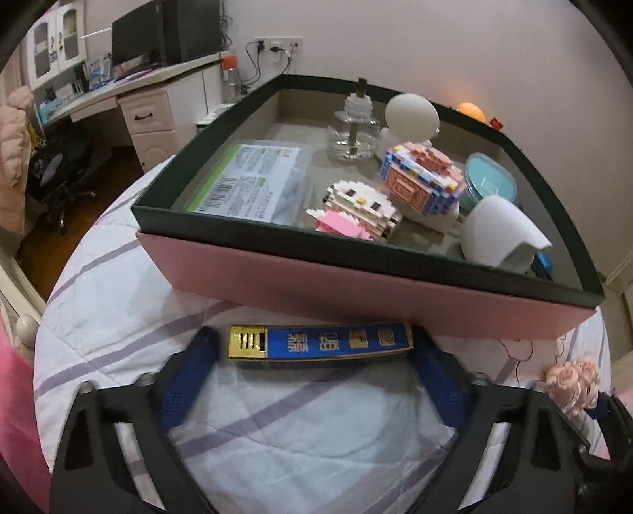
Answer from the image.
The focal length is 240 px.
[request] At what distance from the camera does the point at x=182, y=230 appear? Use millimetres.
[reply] That's 80 mm.
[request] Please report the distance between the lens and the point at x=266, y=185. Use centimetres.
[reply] That's 11.8 cm.
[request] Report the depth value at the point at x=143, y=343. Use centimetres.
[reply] 9.7 cm, roughly.
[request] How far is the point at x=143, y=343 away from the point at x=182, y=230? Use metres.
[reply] approx 0.068 m
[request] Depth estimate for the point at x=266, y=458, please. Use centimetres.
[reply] Around 7.5 cm.
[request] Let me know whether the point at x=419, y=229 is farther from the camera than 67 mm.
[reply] Yes.
